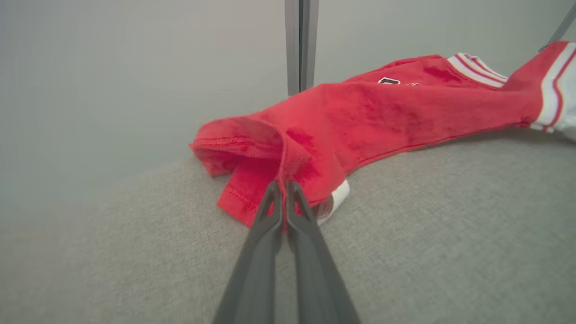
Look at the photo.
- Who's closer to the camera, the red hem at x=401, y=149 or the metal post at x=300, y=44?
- The red hem is closer to the camera.
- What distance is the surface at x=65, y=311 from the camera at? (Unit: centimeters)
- Roughly 12.2 cm.
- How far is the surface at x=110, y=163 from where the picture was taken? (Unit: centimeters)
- Its depth is about 42.2 cm.
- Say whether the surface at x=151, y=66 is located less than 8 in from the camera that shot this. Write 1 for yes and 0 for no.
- 0
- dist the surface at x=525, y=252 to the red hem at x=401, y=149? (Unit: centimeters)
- About 10.3 cm, straight-line.
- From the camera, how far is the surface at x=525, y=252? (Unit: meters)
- The surface at x=525, y=252 sits about 0.127 m away.
